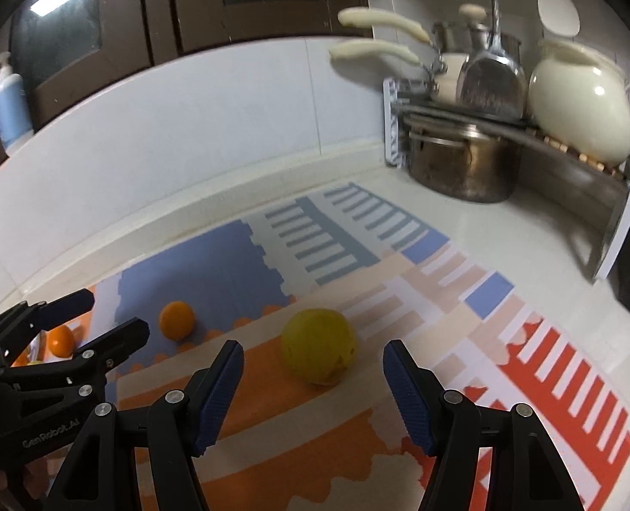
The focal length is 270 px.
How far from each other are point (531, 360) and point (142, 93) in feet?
1.601

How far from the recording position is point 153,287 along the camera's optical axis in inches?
10.40

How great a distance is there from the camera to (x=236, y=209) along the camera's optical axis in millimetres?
372

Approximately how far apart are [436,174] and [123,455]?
41.8cm

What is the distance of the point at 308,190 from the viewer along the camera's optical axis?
0.399 meters

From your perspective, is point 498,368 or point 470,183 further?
point 470,183

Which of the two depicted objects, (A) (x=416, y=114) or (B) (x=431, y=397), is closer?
(B) (x=431, y=397)

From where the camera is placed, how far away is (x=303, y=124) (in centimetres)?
36.9

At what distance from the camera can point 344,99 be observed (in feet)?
1.225

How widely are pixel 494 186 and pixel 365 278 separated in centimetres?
25.5

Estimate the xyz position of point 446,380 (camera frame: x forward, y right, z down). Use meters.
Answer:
(0.149, 0.090, 0.083)

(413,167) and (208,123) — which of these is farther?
(413,167)

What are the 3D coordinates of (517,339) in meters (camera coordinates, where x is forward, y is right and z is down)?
(0.160, 0.163, 0.064)

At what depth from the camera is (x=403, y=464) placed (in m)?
0.111

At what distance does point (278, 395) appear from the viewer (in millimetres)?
159

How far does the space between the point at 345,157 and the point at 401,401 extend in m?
0.395

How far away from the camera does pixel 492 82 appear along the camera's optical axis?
223 mm

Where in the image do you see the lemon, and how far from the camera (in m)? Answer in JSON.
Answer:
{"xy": [319, 347], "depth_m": 0.144}
